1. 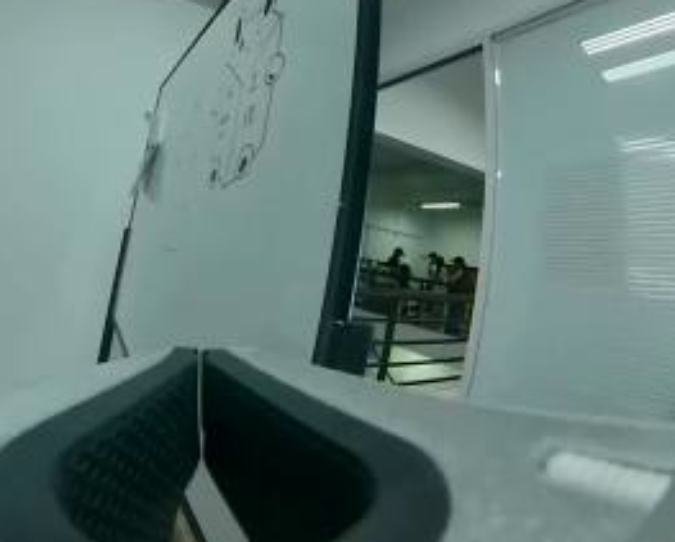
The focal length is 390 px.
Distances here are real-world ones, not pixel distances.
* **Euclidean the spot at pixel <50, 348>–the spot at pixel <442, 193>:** 343 cm
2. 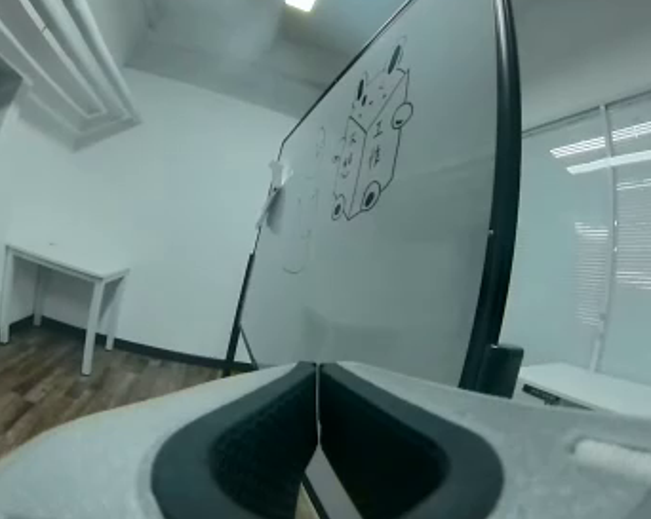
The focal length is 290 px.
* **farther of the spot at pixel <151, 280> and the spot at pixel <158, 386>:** The spot at pixel <151, 280>
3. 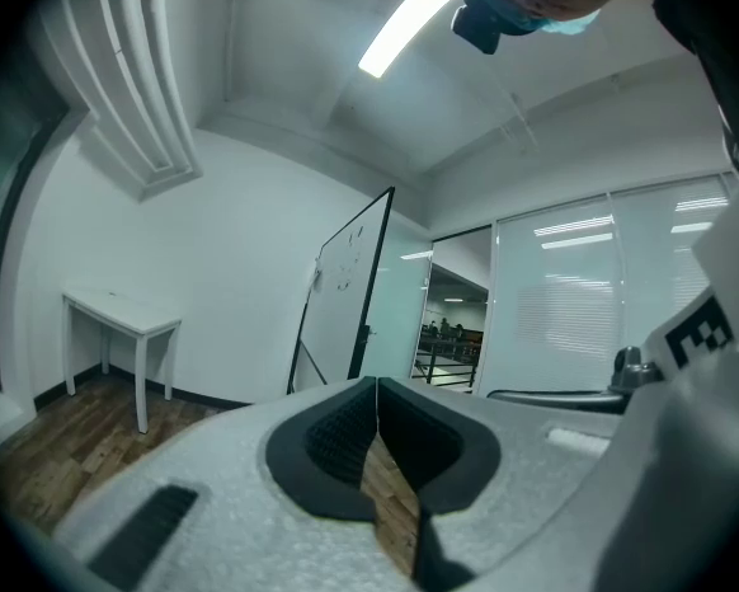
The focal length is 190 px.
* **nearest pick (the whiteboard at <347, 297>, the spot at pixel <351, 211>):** The whiteboard at <347, 297>
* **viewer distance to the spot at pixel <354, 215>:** 198 cm
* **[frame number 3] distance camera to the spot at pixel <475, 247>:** 285 cm
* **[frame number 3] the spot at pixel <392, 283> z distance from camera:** 217 cm
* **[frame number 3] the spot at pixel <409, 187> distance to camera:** 252 cm
